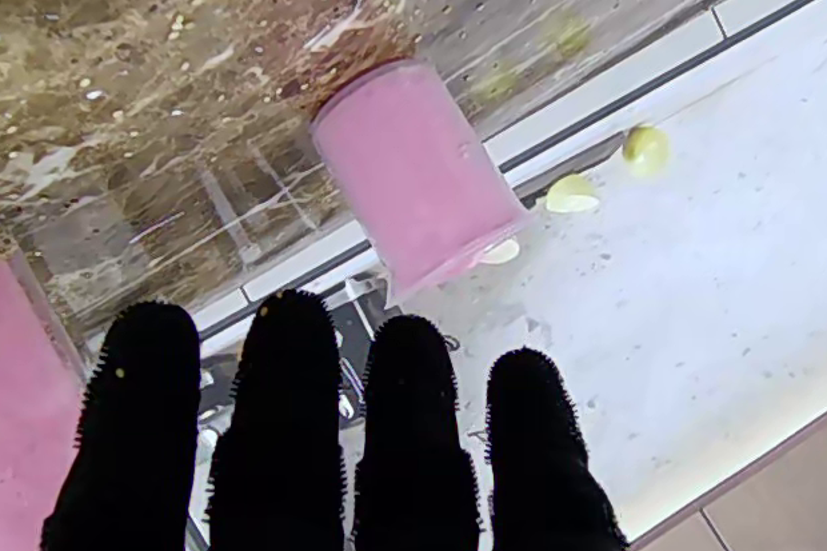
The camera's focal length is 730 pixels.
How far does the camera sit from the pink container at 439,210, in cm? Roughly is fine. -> Approx. 27 cm.
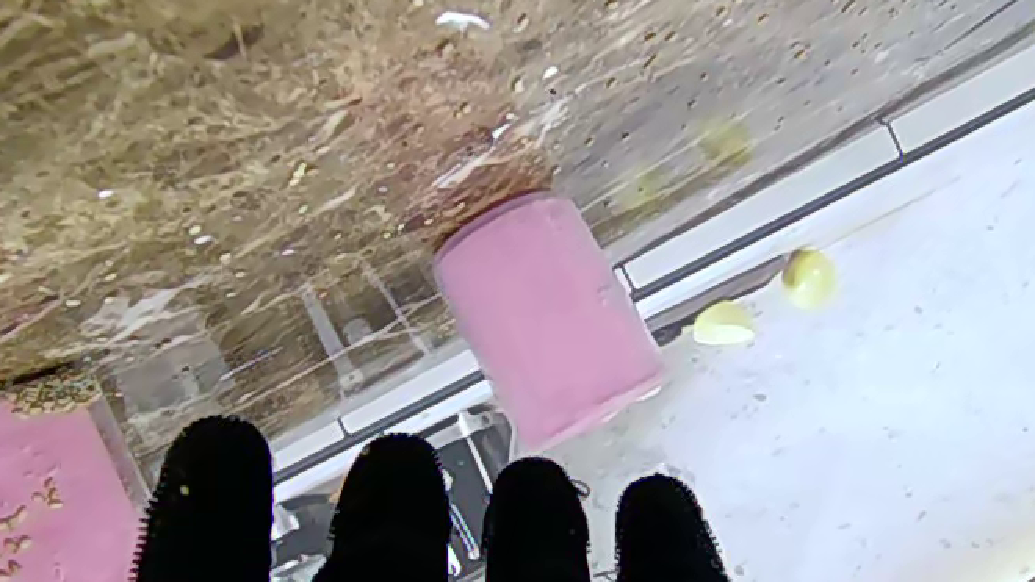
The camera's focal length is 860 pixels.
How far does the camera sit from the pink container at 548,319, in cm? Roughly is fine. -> Approx. 29 cm.
